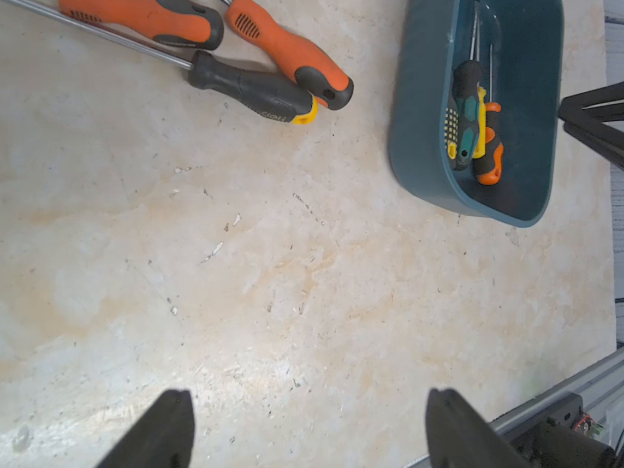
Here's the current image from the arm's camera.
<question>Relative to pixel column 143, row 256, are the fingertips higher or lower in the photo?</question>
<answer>Lower.</answer>
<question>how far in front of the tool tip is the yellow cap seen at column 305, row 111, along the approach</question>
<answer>~7.1 in.</answer>
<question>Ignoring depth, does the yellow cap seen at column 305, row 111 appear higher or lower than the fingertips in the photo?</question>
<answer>Higher.</answer>
